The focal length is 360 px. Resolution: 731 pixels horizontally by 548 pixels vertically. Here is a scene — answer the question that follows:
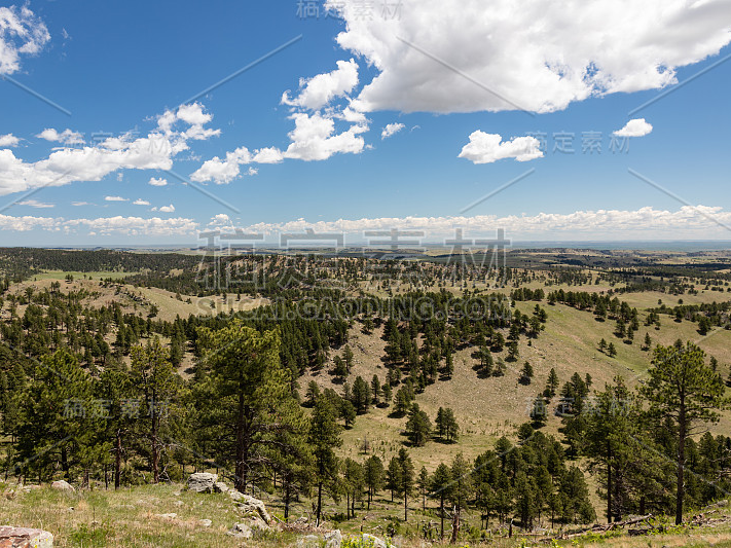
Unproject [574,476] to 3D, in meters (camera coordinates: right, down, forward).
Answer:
(27.34, 26.96, 48.55)

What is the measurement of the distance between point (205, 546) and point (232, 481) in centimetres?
2075

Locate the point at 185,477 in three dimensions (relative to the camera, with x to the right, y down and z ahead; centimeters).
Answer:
(-1852, 2096, 3565)

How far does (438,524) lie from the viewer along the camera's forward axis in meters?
43.9

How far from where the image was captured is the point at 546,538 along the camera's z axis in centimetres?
2393

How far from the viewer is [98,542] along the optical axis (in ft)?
32.8

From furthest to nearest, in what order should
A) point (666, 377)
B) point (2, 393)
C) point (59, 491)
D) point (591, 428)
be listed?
1. point (2, 393)
2. point (591, 428)
3. point (666, 377)
4. point (59, 491)

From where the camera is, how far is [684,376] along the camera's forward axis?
2163 centimetres

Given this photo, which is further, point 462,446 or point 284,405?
point 462,446

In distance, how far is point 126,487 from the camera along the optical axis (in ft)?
65.6

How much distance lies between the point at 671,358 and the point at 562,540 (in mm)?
12247

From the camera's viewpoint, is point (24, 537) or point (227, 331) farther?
point (227, 331)

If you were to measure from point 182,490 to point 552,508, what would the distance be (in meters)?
47.4

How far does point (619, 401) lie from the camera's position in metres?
31.8

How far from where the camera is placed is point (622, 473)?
1258 inches

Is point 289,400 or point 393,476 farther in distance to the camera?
point 393,476

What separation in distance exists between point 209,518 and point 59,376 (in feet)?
61.0

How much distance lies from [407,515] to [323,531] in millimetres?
37164

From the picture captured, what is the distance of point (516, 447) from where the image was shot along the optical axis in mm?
60432

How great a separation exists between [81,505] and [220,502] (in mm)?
5653

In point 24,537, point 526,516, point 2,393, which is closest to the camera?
point 24,537

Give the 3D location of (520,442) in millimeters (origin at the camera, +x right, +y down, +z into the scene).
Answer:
(29689, 32887, 70574)

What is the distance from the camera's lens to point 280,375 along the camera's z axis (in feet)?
73.9
